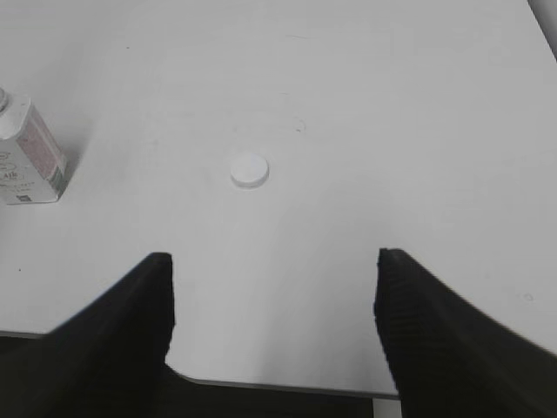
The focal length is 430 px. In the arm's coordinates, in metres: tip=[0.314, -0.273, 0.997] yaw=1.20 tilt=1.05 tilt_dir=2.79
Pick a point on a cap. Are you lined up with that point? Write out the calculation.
Cap: at (249, 170)
Going straight down, the gripper lands at: (279, 415)
Error right in the image ≈ -0.027 m
Error up in the image ≈ 0.222 m
Image right, in the arm's axes = (cos(yaw), sin(yaw)) = (cos(1.20), sin(1.20)) = (0.362, 0.932)
Image up, in the arm's axes = (-sin(yaw), cos(yaw)) = (-0.932, 0.362)
Move = error right * image right + error up * image up = -0.027 * (0.362, 0.932) + 0.222 * (-0.932, 0.362) = (-0.217, 0.055) m
Target = tip + move = (0.314, -0.273) + (-0.217, 0.055) = (0.097, -0.218) m
Distance to move = sqrt((-0.217)^2 + 0.055^2) = 0.224 m
Lined up (within 0.02 m)? 0.224 >= 0.02, so no
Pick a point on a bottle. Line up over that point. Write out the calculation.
Bottle: at (26, 153)
Going straight down, the gripper lands at: (279, 415)
Error right in the image ≈ -0.209 m
Error up in the image ≈ 0.191 m
Image right, in the arm's axes = (cos(yaw), sin(yaw)) = (cos(1.20), sin(1.20)) = (0.362, 0.932)
Image up, in the arm's axes = (-sin(yaw), cos(yaw)) = (-0.932, 0.362)
Move = error right * image right + error up * image up = -0.209 * (0.362, 0.932) + 0.191 * (-0.932, 0.362) = (-0.254, -0.126) m
Target = tip + move = (0.314, -0.273) + (-0.254, -0.126) = (0.060, -0.399) m
Distance to move = sqrt((-0.254)^2 + (-0.126)^2) = 0.284 m
Lined up to begin with (within 0.02 m)? 0.284 >= 0.02, so no
